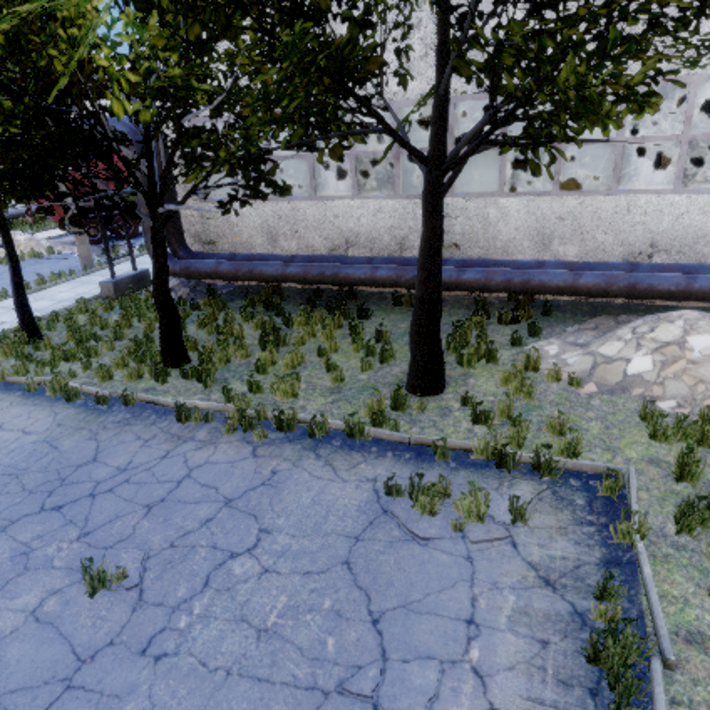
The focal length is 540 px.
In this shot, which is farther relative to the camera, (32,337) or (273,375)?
(32,337)

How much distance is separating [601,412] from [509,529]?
3490 mm

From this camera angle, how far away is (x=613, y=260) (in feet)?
45.0

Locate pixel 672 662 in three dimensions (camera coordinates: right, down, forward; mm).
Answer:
(2803, 2719, 4899)

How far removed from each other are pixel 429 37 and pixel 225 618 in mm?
13353

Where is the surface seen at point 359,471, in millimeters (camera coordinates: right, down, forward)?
(49, 1700, 7895)

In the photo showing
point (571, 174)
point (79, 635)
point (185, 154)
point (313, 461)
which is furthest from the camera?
point (571, 174)

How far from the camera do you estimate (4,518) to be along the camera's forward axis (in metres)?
7.28

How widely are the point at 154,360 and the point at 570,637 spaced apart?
9.14 m

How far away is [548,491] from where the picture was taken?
23.9 ft

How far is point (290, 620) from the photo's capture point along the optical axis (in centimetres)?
558

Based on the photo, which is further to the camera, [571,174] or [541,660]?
[571,174]

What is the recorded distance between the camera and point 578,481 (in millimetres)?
7455

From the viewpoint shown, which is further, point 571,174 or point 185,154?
point 571,174

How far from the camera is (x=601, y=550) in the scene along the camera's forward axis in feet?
20.7

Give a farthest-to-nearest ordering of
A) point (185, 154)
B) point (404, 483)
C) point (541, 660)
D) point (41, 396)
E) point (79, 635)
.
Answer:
point (41, 396) > point (185, 154) > point (404, 483) > point (79, 635) > point (541, 660)

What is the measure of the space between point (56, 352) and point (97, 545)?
7.34 m

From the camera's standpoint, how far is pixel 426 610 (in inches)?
222

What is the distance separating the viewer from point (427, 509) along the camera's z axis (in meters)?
6.87

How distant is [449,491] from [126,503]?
4.48 m

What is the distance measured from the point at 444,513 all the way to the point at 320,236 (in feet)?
36.1

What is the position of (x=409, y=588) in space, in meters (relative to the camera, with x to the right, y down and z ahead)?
(0.58, 2.54, 5.90)

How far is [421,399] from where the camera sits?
9271 millimetres
